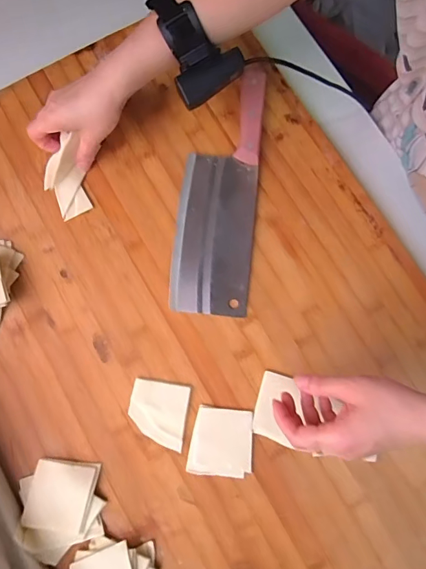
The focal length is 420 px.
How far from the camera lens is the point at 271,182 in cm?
48.7

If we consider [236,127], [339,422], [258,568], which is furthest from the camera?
[236,127]

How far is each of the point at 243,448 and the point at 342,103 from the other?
436 mm

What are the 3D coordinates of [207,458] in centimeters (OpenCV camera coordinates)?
(-0.7, 17.3, 44.3)

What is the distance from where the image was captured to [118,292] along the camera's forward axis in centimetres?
45.7

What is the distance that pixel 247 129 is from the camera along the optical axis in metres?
0.467

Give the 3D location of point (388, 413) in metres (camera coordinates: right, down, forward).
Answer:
(0.136, 0.099, 0.347)

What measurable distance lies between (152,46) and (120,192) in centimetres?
16.3

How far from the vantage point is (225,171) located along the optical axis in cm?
47.0

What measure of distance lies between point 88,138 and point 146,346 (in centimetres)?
23.1

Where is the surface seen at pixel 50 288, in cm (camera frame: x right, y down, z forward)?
(-18.0, 0.3, 45.4)

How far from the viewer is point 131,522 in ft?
1.437

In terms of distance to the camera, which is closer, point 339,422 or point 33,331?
point 339,422

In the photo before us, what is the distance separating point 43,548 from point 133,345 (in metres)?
0.202

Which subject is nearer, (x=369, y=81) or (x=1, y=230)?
(x=1, y=230)

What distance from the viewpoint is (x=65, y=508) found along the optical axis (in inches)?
16.80

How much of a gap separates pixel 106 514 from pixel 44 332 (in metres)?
0.191

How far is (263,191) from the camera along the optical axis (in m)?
0.483

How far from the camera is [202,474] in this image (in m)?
0.444

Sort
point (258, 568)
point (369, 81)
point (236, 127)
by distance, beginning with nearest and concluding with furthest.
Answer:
point (258, 568), point (236, 127), point (369, 81)

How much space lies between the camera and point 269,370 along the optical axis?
0.456 metres

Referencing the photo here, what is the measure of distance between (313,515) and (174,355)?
20.8 cm
